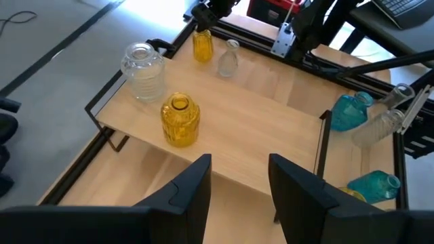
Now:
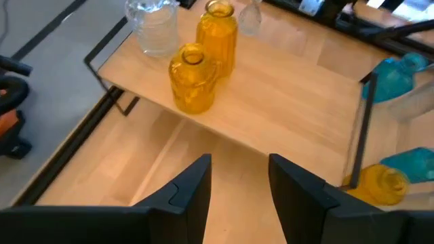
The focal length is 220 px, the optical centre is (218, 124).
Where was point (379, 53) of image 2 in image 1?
[341, 88]
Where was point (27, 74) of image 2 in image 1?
[15, 111]
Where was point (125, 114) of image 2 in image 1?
[117, 151]
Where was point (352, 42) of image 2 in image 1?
[318, 79]
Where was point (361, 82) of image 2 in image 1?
[320, 118]
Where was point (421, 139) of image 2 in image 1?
[380, 162]
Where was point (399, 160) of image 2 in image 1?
[361, 183]
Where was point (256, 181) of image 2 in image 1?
[238, 208]
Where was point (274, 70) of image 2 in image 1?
[248, 110]
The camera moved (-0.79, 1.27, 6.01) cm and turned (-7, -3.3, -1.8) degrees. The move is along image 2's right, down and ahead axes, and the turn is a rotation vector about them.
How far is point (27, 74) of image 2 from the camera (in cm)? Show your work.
Match in image 1: (15, 111)
Lens distortion: small
Corrected for the turn = (15, 111) rotated by (7, 3.3, 1.8) degrees = (35, 79)
Parallax in x = 35 - 27 = 8 px, too small to triangulate
Depth by eye ≈ 111.4 cm
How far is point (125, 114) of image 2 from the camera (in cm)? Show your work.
Match in image 1: (117, 151)
Lens distortion: small
Corrected for the turn = (117, 151) rotated by (7, 3.3, 1.8) degrees = (132, 121)
Parallax in x = 132 - 125 = 7 px, too small to triangulate
Depth by eye ≈ 47.3 cm
